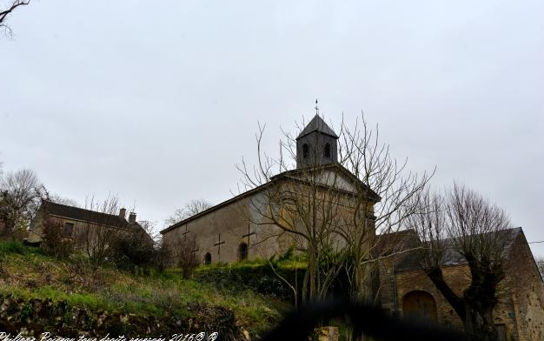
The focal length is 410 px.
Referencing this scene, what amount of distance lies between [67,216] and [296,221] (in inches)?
1304

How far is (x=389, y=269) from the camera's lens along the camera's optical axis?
80.5ft

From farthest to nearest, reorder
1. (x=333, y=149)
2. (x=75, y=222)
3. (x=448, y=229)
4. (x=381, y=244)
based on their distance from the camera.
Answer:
(x=75, y=222), (x=333, y=149), (x=448, y=229), (x=381, y=244)

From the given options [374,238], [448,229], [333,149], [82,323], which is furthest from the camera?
[333,149]

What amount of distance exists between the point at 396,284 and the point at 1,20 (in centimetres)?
2247

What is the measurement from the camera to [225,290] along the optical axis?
1342 cm

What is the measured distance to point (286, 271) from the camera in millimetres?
15677

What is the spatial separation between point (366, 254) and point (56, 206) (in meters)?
36.4

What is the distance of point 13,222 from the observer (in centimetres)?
2326

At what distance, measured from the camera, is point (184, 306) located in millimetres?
9516

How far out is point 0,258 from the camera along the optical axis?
1073 centimetres

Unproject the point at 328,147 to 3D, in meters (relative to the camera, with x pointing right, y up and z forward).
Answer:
(3.31, 1.36, 24.31)

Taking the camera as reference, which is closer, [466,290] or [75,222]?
[466,290]

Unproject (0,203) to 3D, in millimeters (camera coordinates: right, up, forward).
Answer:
(-13917, -1715, 21080)

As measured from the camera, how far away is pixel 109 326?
763 cm

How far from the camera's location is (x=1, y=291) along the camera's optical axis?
7219 mm

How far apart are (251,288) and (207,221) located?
1281 cm

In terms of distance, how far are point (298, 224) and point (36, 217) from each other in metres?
23.3

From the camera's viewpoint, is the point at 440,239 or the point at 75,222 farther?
the point at 75,222

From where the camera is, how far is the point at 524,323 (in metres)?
20.5

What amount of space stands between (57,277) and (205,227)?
1775cm

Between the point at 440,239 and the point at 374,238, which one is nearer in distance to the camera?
the point at 374,238

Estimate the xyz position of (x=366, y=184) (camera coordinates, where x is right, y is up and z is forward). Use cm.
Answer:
(235, -36, 1029)
